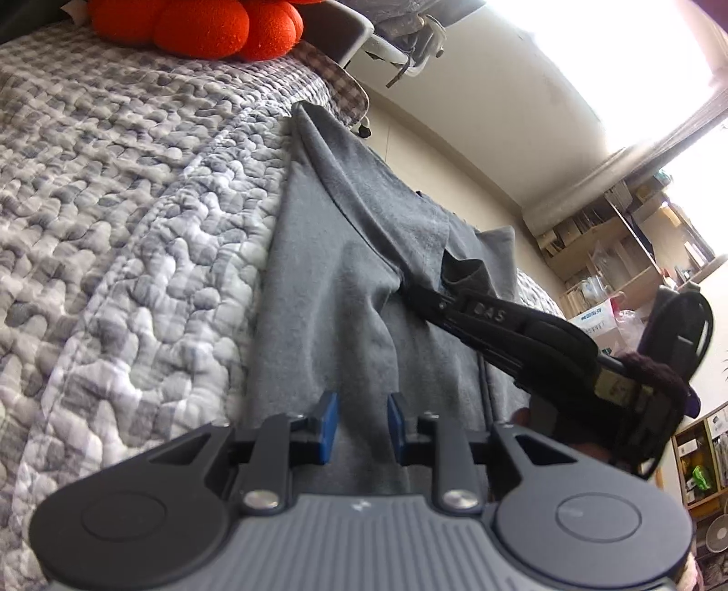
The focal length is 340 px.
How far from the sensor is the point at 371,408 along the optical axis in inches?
7.04

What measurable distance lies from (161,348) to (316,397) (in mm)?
77

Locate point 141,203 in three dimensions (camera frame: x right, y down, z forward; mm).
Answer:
(-143, -77, 180)

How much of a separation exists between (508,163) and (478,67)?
0.730 metres

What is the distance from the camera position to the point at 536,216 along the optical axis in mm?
2179

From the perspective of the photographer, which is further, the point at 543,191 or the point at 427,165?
the point at 543,191

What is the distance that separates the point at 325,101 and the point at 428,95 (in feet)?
5.660

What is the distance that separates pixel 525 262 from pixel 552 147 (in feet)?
3.035

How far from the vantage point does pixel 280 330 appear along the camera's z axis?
16.5 centimetres

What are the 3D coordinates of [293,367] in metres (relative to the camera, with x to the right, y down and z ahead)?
(-0.032, 0.022, 0.160)

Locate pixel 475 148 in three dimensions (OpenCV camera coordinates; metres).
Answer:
(0.799, -1.188, 2.042)

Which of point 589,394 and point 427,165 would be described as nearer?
point 589,394

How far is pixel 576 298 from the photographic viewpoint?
190.8 centimetres

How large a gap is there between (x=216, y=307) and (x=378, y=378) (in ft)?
0.314

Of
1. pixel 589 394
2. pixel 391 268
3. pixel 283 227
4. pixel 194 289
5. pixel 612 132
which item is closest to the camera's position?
pixel 589 394

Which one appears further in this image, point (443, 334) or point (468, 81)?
point (468, 81)

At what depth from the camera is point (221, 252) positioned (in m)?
0.181

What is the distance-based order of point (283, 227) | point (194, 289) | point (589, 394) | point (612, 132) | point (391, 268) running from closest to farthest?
1. point (589, 394)
2. point (194, 289)
3. point (283, 227)
4. point (391, 268)
5. point (612, 132)

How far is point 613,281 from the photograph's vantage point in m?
1.874

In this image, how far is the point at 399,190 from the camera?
0.327 metres

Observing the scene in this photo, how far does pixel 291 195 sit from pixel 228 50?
0.308m

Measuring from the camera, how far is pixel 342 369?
182mm

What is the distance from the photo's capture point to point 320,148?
26.3 centimetres
